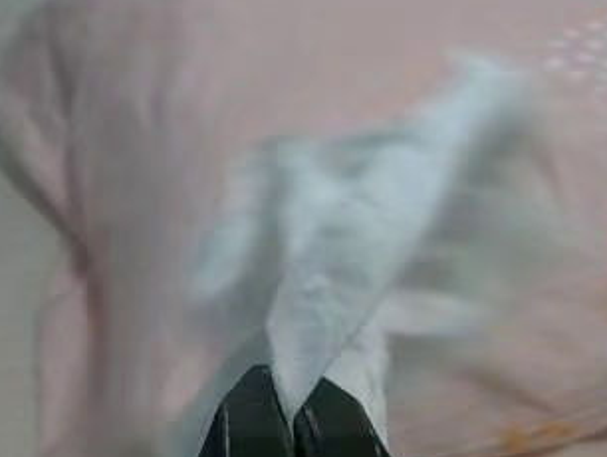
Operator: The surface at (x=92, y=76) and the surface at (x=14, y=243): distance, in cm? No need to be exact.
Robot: Close to 14 centimetres.
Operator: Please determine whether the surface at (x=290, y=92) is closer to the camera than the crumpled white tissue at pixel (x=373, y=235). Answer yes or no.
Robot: No.
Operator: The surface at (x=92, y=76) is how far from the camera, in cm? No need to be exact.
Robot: Depth: 45 centimetres.
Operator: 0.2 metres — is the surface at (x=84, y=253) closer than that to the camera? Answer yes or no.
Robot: No.
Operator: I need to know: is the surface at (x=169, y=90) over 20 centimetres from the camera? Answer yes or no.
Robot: Yes.
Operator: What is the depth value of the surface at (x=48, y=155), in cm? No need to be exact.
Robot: Roughly 52 centimetres from the viewpoint.
